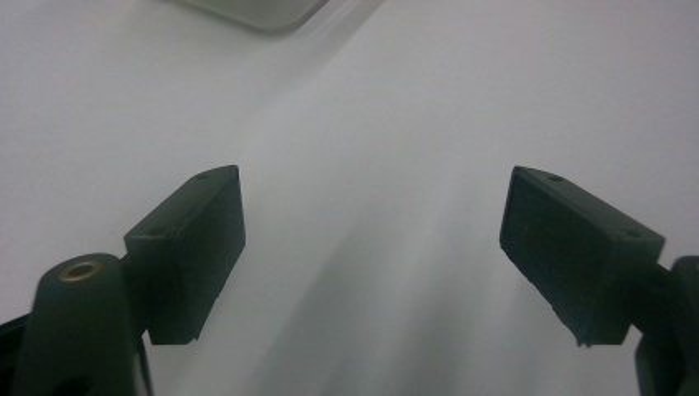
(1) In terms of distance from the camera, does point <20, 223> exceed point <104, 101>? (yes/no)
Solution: no
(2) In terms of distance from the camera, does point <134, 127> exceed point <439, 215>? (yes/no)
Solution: yes
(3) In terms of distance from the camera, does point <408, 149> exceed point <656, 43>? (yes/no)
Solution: no
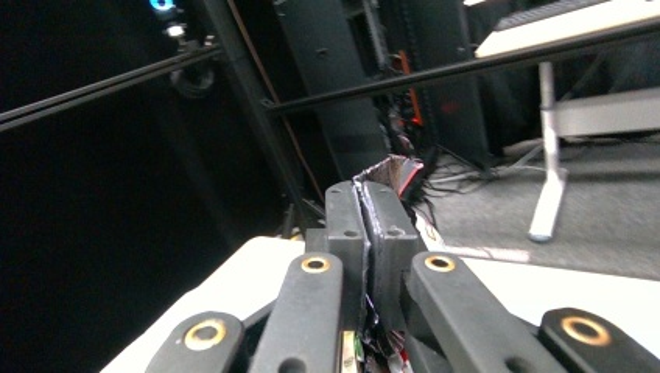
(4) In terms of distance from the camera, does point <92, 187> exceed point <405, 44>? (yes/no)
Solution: no
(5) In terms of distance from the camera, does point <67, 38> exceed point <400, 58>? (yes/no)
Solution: no
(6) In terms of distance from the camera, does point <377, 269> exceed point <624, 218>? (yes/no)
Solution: no
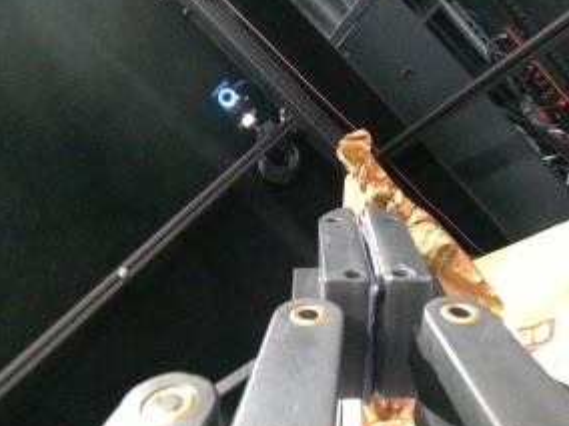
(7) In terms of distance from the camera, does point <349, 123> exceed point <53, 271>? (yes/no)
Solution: yes
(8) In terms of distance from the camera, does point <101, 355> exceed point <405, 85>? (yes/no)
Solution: no
